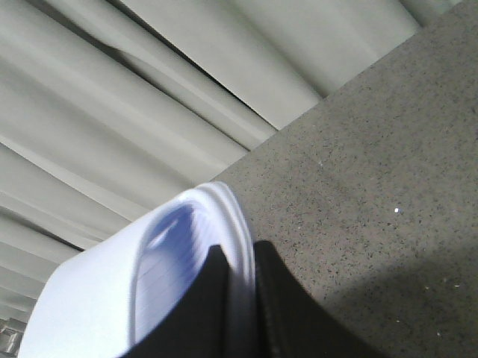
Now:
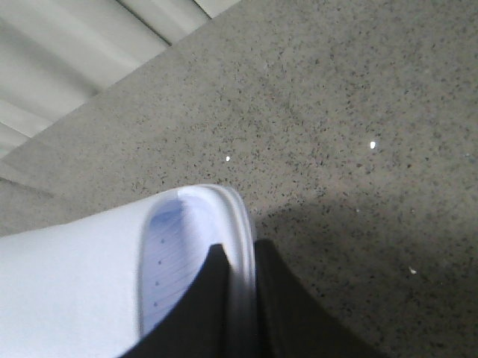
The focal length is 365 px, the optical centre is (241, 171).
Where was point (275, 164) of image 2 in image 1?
[333, 228]
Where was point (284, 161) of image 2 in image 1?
[339, 226]
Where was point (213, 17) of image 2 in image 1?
[279, 129]
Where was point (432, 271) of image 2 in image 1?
[438, 285]
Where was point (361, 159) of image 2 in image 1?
[390, 219]
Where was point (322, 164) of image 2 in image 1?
[365, 225]
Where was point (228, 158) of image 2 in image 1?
[299, 227]
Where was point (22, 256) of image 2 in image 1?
hidden
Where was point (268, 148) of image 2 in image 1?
[327, 218]
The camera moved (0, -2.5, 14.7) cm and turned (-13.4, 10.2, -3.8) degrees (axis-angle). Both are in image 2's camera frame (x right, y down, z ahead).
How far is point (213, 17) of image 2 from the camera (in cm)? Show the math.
In image 1: (279, 129)
Lens distortion: small
Without the rotation = (279, 129) rotated by (13.4, -10.2, 3.8) degrees = (220, 39)
Parallax in y = 39 - 17 = 22 px
Pixels from centre = 39 - 171 = -132 px
Depth = (focal length * move down - pixels from centre * move ahead) / parallax = (365 * (-2.5) - (-132) * 14.7) / 22 = (-912.5 - (-1940.4)) / 22 = 1027.9 / 22 = 46.7 cm
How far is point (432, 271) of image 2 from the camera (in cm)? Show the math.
In image 1: (438, 285)
Lens distortion: small
Without the rotation = (438, 285) rotated by (13.4, -10.2, 3.8) degrees = (350, 201)
Parallax in x = 350 - 432 = -82 px
Pixels from centre = 350 - 241 = 109 px
Depth = (focal length * move right - pixels from centre * move ahead) / parallax = (365 * 0 - 109 * 14.7) / (-82) = (0 - 1602.3) / (-82) = -1602.3 / (-82) = 19.5 cm
